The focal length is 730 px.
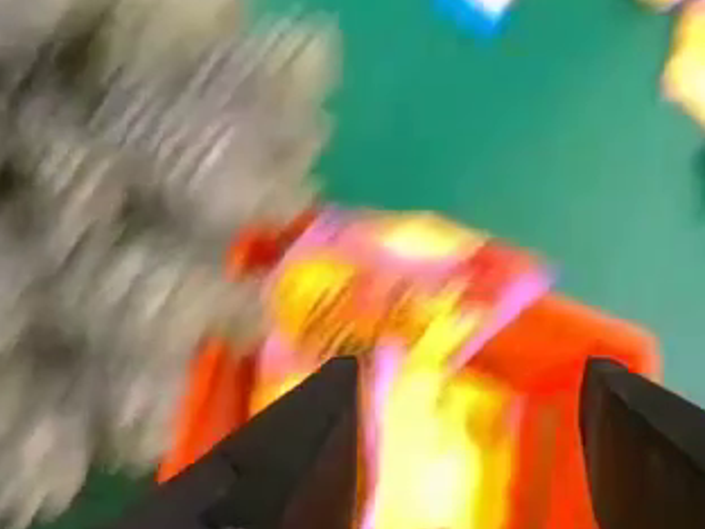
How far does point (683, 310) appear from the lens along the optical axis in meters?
0.35

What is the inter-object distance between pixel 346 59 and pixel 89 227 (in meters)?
0.20

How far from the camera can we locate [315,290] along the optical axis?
0.740 feet

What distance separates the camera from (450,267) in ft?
0.71

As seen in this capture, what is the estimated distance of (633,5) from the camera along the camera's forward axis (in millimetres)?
396

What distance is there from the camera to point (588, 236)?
335 mm

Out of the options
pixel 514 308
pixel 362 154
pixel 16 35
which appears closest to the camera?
pixel 16 35

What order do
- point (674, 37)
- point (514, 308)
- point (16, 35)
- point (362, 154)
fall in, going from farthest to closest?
point (674, 37)
point (362, 154)
point (514, 308)
point (16, 35)

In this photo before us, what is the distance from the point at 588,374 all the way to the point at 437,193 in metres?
0.22

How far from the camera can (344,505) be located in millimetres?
90

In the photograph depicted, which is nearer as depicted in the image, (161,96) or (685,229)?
(161,96)

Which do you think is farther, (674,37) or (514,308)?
(674,37)

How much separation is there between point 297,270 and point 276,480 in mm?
152

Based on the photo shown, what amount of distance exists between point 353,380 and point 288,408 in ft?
0.04

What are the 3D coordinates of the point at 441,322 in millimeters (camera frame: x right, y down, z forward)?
(29, 19, 238)

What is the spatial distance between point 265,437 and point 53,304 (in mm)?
66

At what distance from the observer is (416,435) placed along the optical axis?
0.787ft

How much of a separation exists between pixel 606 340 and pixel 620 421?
0.18 meters

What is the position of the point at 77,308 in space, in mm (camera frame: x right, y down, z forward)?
(-47, 8, 128)

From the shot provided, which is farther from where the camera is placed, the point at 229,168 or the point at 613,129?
the point at 613,129

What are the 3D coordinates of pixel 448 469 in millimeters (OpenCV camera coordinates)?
(32, 68, 242)

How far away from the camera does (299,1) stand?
30.5cm

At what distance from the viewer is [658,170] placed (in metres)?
0.37
